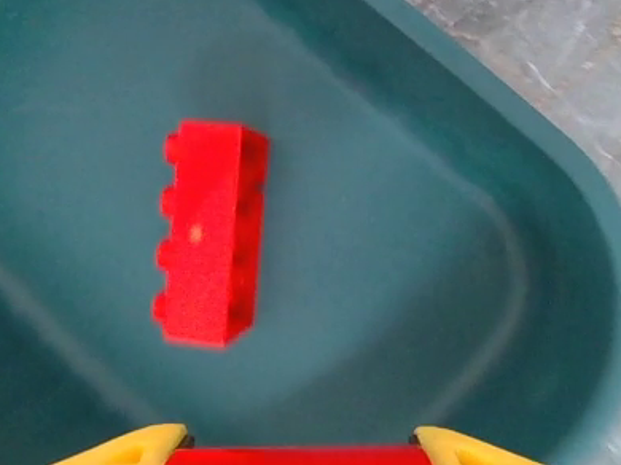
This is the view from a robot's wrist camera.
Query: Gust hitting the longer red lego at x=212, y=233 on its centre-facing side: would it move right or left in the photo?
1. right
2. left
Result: 2
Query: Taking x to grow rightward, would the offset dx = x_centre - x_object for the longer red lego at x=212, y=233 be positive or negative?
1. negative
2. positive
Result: 2
